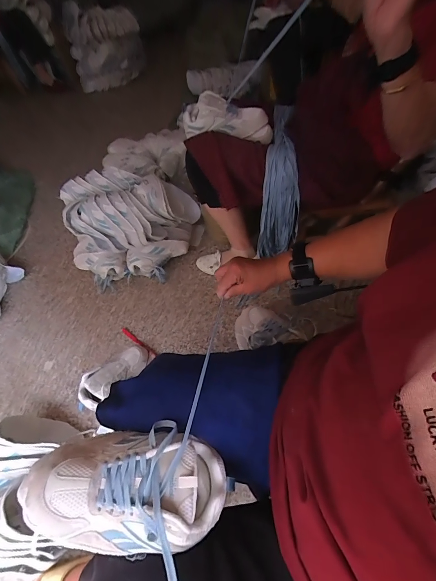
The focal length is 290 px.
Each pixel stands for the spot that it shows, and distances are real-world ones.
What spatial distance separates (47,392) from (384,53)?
3.609ft

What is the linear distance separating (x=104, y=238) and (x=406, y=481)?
0.998 metres

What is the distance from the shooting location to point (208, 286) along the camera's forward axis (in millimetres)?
1056

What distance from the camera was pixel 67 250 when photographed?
4.062 feet

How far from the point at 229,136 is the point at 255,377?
0.661 meters

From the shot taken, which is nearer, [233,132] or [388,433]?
[388,433]

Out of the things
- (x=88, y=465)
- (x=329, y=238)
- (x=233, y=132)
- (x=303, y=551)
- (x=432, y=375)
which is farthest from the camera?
(x=233, y=132)

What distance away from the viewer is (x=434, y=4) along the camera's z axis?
0.351m

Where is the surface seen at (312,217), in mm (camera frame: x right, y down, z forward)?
(275, -212, 855)

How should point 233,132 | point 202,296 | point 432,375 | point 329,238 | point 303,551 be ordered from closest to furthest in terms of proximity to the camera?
point 432,375 < point 303,551 < point 329,238 < point 233,132 < point 202,296

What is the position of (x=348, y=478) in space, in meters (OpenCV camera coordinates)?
(0.111, 0.160, 0.250)

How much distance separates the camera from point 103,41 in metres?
2.134

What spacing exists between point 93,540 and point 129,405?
150mm

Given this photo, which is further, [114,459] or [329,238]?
[329,238]

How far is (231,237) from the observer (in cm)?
94.6

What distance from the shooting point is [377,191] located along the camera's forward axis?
788 millimetres

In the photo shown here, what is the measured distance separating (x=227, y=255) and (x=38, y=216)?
0.985m

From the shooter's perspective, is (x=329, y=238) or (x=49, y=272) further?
(x=49, y=272)

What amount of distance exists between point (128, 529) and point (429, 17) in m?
0.699

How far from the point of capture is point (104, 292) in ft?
3.584

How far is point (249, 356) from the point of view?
0.470 metres

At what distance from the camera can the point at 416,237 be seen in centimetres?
34.7

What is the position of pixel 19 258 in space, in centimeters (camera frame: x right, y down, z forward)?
(-83.5, -13.5, 123.8)
